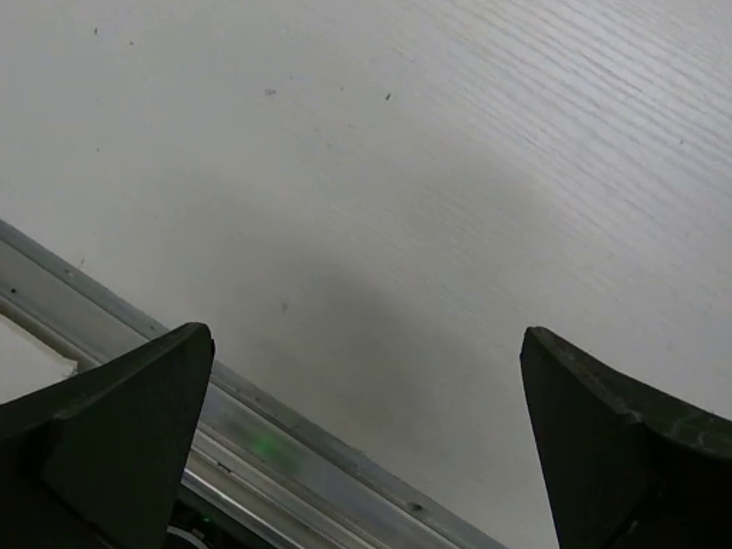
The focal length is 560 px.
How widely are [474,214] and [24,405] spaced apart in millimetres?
206

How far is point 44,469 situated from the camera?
0.08m

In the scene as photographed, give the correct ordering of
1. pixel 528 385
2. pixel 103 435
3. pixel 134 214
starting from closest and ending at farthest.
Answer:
pixel 103 435 → pixel 528 385 → pixel 134 214

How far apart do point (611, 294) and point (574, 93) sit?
0.306ft

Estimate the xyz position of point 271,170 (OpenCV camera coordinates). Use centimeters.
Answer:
(-4.6, -5.1, 27.5)

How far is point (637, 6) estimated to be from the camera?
0.23 m

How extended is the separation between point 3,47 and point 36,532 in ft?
0.96

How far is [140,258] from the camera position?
0.29 metres

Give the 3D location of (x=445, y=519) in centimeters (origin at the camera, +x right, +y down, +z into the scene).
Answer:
(4.2, 12.9, 29.2)

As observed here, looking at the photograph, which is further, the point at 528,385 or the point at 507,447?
the point at 507,447

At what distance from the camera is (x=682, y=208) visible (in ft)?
0.81

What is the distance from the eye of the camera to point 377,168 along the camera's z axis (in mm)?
266

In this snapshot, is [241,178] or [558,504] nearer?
[558,504]

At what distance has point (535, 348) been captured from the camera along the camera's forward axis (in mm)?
135

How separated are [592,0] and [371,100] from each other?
105 mm

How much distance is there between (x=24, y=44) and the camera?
0.938 ft

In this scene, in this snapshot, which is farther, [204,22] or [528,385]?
[204,22]

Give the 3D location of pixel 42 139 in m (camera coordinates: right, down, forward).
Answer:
(-0.168, -0.070, 0.293)

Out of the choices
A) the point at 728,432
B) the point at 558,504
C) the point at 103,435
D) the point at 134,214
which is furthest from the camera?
the point at 134,214

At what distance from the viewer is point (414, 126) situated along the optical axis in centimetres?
26.0

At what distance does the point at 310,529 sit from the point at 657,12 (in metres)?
0.31

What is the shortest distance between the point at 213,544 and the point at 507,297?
0.672 feet

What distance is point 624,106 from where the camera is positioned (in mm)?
243
